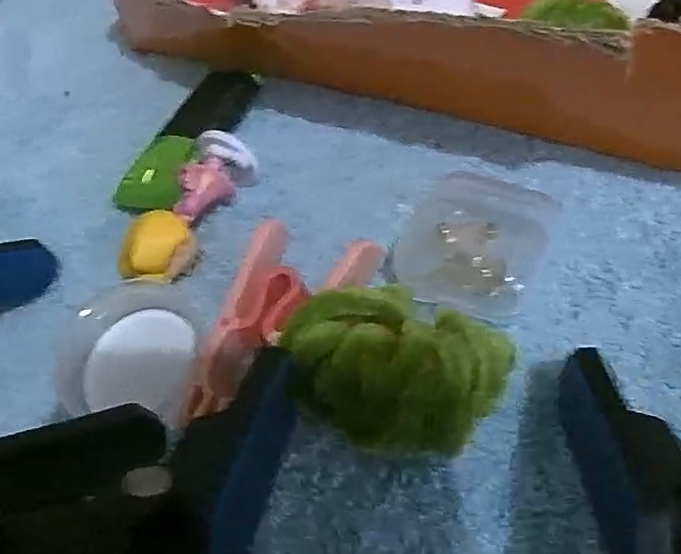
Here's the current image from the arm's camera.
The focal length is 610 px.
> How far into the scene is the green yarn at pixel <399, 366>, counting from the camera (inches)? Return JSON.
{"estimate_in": 4.4}
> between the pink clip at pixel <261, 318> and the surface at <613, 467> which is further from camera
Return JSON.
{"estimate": "pink clip at pixel <261, 318>"}
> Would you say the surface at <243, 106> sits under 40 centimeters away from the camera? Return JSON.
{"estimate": true}
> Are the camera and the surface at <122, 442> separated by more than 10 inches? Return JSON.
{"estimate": false}
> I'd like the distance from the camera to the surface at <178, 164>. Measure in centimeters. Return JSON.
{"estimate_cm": 17.7}
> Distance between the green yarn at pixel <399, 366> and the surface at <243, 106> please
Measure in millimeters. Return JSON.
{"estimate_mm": 116}
